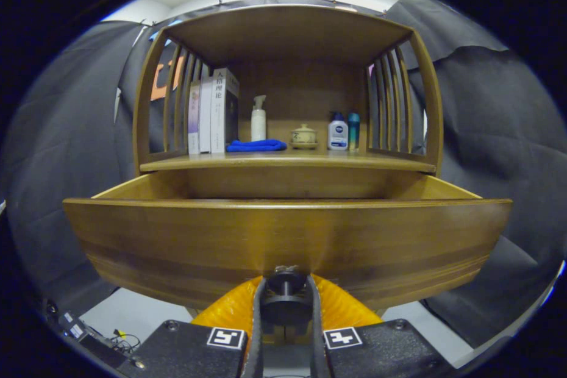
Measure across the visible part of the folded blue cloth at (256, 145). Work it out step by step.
Physical size ≈ 14.8 cm
Edge pixels: (227, 146), (286, 145)
Size in pixels = sqrt((286 - 227)^2 + (146 - 145)^2) = 59 px
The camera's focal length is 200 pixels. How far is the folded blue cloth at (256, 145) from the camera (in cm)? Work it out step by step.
Depth = focal length * physical size / size in pixels = 200 * 14.8 / 59 = 50.2 cm
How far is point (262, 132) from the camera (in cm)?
54.1
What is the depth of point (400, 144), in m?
0.391
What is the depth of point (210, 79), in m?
0.380
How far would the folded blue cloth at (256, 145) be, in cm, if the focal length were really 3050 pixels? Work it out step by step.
Depth = focal length * physical size / size in pixels = 3050 * 14.8 / 59 = 765.1 cm
